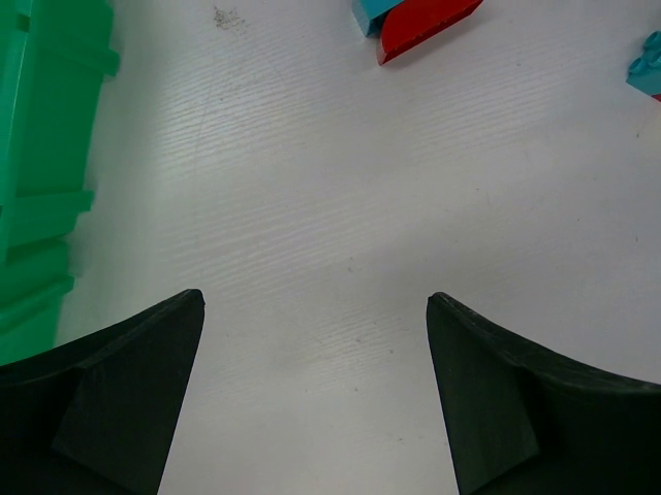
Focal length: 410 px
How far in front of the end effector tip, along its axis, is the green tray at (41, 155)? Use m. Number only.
0.095

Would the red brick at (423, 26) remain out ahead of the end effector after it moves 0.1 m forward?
yes

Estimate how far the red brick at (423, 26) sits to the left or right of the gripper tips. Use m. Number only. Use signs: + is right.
0.057

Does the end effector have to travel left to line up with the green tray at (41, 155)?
yes

